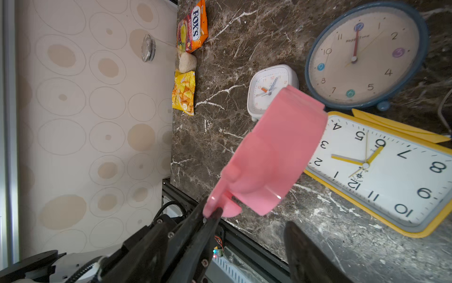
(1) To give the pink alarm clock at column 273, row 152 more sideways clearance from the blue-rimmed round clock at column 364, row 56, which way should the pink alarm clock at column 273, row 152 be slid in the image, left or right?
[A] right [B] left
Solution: [B] left
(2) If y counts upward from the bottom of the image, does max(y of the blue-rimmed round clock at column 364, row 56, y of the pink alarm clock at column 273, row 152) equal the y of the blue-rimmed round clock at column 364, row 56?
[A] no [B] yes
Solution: [B] yes
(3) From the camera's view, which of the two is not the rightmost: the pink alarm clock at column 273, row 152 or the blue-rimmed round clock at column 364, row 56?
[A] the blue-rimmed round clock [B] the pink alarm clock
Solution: [B] the pink alarm clock
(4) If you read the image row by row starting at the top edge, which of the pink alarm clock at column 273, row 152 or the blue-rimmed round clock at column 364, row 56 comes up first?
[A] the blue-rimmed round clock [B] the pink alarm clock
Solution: [A] the blue-rimmed round clock
